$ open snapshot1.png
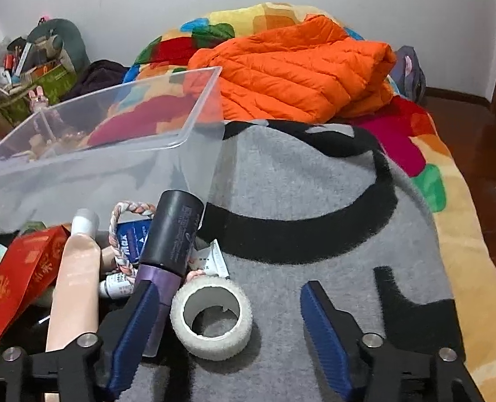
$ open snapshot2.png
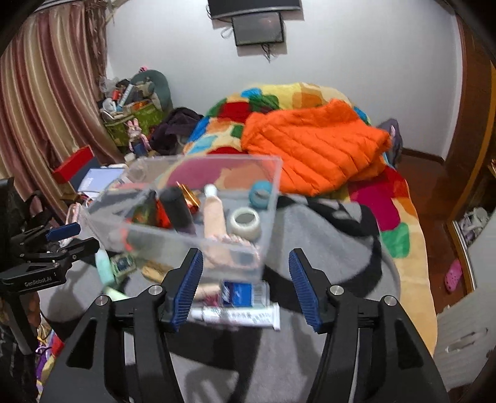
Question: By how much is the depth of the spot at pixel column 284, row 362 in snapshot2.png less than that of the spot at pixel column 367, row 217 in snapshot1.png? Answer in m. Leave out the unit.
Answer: 0.054

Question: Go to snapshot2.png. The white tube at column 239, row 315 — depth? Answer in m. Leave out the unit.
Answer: 0.156

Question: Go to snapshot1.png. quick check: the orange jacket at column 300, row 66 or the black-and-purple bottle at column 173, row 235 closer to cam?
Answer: black-and-purple bottle

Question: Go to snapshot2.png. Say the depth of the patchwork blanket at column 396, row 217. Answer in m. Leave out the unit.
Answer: 0.383

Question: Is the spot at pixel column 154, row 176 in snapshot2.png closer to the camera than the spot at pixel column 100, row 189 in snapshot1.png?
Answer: no

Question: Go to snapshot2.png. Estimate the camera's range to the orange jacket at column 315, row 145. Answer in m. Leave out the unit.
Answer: 0.465

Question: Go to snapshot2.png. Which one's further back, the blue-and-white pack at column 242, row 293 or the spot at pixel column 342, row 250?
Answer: spot at pixel column 342, row 250

